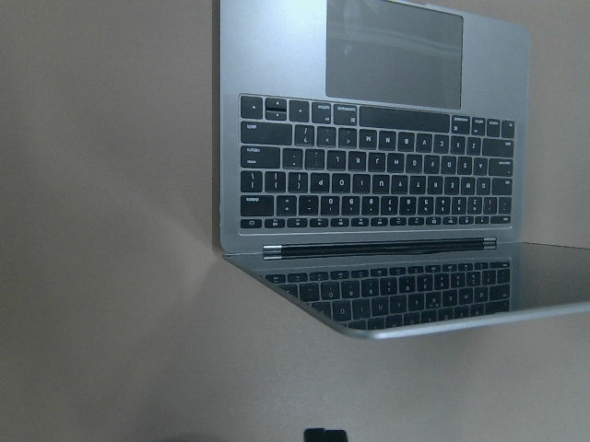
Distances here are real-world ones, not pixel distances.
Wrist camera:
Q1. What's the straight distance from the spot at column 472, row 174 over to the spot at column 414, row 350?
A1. 17.5 centimetres.

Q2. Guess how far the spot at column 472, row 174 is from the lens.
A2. 40.4 centimetres.

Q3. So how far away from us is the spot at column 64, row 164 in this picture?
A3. 28.9 centimetres.

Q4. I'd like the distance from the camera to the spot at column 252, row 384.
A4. 34.8 centimetres.

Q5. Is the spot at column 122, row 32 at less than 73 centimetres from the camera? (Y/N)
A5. Y.

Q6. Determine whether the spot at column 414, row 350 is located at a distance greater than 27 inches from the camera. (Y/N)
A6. N.

